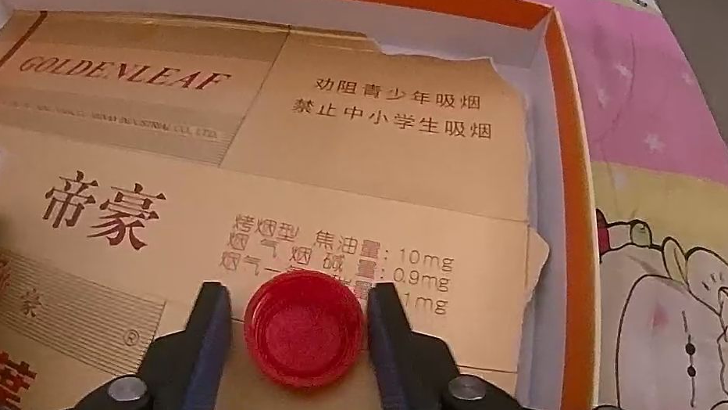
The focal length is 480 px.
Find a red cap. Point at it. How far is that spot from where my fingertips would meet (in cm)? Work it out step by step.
Where the fingertips would meet: at (306, 304), depth ≈ 12.9 cm
Red cap: at (304, 321), depth ≈ 11.6 cm
Ahead = object depth - fingertip depth = 11.6 - 12.9 = -1.3 cm
Right of the fingertips ≈ -0.1 cm
Down from the fingertips ≈ 0.1 cm
Total distance = √(ahead² + right² + down²) = √((-1.3)² + (-0.1)² + 0.1²) = 1.3 cm
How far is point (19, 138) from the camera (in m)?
0.175
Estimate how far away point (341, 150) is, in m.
0.165
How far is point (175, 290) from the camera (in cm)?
13.6
